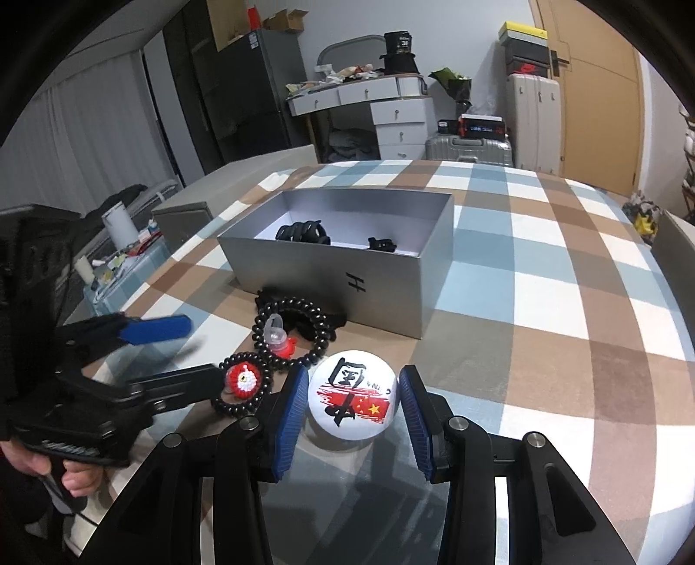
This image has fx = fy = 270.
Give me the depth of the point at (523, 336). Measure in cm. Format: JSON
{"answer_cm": 15.5}
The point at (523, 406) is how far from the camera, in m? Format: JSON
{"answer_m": 0.121}
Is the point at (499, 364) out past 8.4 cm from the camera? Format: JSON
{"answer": true}
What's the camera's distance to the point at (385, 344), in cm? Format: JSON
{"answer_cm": 17.5}
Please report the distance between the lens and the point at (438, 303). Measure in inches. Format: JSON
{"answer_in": 7.6}
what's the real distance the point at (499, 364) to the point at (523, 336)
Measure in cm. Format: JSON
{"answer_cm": 3.1}
